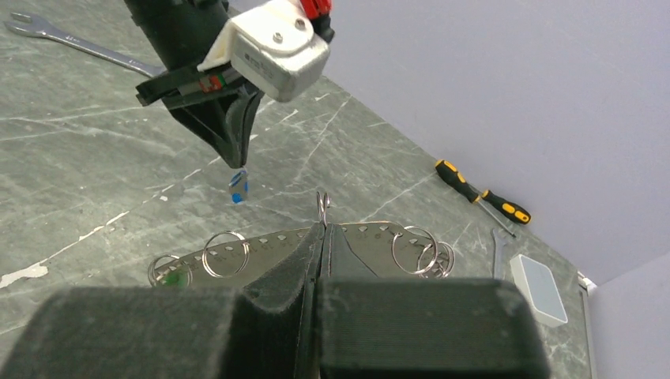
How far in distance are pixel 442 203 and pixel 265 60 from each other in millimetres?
493

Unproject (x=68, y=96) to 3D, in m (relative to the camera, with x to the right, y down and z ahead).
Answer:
(-0.332, -0.111, 0.412)

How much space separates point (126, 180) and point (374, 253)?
1.073 ft

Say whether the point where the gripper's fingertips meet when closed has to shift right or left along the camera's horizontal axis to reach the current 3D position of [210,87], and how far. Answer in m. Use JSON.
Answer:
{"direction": "left", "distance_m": 0.077}

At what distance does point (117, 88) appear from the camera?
45.3 centimetres

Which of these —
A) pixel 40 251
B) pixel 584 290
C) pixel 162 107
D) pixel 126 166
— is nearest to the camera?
pixel 40 251

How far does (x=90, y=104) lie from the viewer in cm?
41.8

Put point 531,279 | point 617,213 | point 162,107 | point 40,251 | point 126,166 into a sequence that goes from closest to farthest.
point 40,251 → point 126,166 → point 162,107 → point 531,279 → point 617,213

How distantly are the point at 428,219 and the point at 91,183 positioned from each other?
46.0 centimetres

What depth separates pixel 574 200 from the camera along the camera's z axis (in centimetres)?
62.0

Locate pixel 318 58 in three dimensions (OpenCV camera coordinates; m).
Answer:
(-0.013, -0.073, 0.192)

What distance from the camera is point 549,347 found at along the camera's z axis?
49.3cm

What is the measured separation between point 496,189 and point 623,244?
23.6 centimetres

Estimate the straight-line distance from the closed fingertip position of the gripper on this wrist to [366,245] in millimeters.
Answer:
31

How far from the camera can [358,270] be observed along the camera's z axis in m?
0.092

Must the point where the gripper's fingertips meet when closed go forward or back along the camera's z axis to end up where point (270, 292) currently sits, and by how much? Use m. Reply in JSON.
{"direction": "back", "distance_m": 0.072}

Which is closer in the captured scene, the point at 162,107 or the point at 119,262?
the point at 119,262

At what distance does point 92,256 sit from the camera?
0.312 meters

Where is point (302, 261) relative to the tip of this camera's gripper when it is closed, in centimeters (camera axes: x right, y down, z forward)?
(-0.6, 0.3, -4.8)

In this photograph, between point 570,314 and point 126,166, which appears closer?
point 126,166

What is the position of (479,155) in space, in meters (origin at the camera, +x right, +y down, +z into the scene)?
(0.267, -0.064, 0.663)

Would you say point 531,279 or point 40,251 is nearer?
point 40,251

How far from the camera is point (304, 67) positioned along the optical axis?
184 mm

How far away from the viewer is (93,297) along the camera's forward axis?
3.5 centimetres

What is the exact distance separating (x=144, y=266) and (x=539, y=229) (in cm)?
67.9

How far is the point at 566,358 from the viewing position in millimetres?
495

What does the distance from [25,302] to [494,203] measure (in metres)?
0.682
